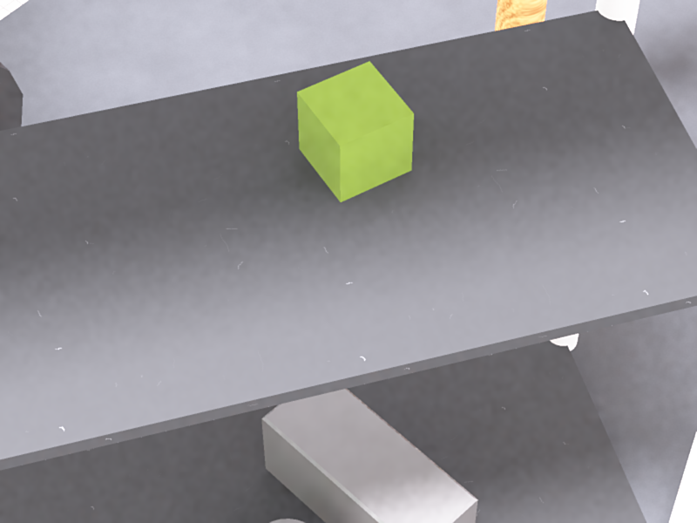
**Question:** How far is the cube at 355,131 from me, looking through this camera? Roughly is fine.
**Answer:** 61 centimeters

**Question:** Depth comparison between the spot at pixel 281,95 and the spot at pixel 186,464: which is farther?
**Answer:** the spot at pixel 186,464

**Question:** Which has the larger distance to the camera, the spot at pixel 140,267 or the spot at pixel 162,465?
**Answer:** the spot at pixel 162,465

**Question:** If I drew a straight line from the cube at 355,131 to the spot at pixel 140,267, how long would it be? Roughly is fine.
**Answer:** 10 centimeters

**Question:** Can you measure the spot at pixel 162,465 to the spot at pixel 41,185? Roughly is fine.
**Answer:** 24 centimeters

